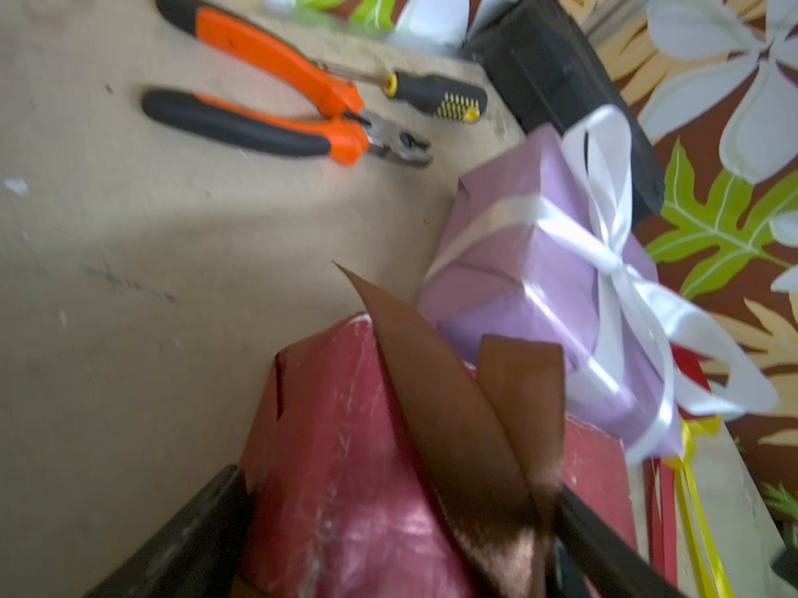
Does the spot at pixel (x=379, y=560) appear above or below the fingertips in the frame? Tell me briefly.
In the frame, the spot at pixel (x=379, y=560) is below the fingertips.
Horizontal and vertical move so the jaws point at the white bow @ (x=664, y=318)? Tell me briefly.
0.138 m right and 0.002 m up.
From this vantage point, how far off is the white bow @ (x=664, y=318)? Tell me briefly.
Maybe 0.169 m.
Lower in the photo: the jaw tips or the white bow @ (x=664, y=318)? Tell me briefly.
In the photo, the jaw tips appear lower than the white bow @ (x=664, y=318).
